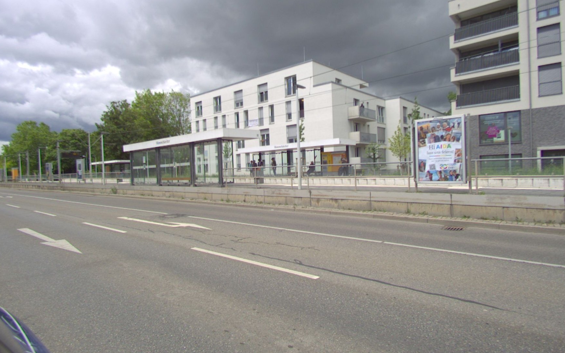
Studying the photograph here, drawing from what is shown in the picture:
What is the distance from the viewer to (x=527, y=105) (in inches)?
1002

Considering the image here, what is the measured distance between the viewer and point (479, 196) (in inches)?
338

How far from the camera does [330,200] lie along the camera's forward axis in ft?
38.2

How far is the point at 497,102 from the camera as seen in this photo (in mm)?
26640

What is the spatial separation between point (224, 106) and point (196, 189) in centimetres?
3414

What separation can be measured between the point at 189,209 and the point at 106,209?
3596 mm

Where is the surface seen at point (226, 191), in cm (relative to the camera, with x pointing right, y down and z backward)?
(-265, 70, -1528)

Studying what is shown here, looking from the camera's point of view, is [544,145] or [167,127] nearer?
[544,145]

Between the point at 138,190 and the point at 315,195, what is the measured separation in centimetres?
1382

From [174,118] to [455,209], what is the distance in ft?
204

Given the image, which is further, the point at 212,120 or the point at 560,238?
the point at 212,120

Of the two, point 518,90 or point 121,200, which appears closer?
point 121,200

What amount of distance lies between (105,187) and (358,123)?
30.1 meters

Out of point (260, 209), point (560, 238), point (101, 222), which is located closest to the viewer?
point (560, 238)

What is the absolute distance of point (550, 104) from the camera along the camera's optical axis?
24547mm

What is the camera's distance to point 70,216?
36.4 ft

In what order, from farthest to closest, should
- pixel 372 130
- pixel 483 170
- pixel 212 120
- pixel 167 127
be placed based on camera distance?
pixel 167 127
pixel 212 120
pixel 372 130
pixel 483 170

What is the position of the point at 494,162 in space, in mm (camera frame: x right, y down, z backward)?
(5516, -361, -8477)

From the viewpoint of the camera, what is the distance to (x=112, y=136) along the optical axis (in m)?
53.9

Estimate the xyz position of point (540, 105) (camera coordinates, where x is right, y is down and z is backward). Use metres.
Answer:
(19.73, -5.26, -24.92)

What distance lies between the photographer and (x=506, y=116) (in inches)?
1039

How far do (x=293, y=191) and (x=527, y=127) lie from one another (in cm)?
2304

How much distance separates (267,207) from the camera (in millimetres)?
12836
